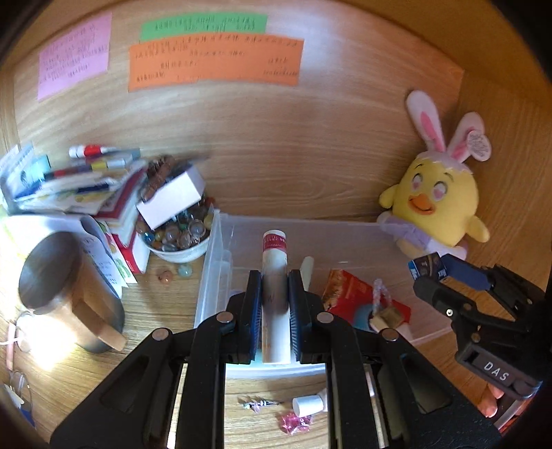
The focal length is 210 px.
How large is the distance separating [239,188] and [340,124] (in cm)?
17.2

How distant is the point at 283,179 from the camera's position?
30.8 cm

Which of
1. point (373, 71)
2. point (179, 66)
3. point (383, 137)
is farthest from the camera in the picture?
point (383, 137)

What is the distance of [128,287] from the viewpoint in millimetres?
220

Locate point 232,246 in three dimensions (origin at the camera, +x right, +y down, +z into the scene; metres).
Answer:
(-0.054, 0.029, 0.260)

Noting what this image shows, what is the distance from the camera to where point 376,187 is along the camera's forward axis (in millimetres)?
353

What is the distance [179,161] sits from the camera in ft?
0.836

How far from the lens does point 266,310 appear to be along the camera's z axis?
106 mm

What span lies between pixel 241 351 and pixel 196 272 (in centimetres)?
21.5

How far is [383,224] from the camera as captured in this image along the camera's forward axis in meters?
0.255

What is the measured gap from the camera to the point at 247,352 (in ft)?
0.208

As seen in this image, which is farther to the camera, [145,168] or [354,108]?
[354,108]

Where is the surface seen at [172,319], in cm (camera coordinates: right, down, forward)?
(-11.8, 10.9, 20.3)

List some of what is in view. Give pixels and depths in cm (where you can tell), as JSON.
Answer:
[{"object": "clear plastic storage bin", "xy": [213, 262]}, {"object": "red label", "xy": [275, 241], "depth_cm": 13.3}]

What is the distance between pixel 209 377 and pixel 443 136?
47.0 centimetres

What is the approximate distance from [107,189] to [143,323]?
0.500 ft

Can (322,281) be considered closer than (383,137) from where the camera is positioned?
Yes

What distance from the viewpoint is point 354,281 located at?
22.4 cm
